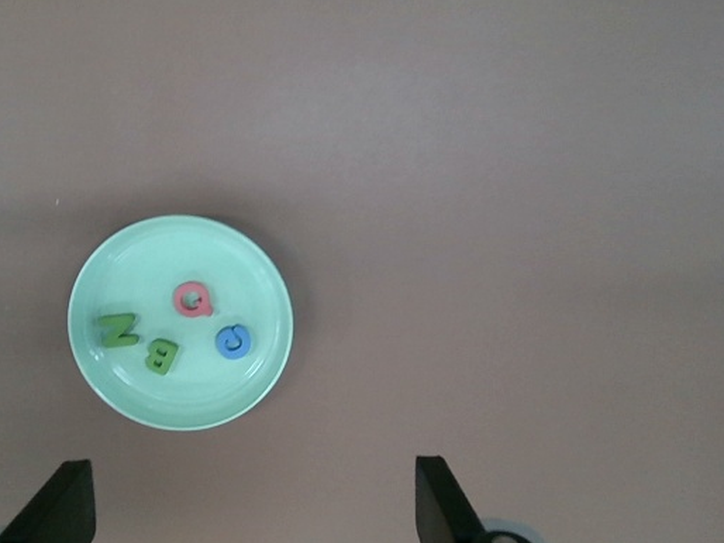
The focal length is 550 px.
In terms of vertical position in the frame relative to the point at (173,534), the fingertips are further up.
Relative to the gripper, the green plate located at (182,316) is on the left.
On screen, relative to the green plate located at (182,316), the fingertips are lower.
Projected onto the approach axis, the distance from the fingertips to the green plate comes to 34 cm.
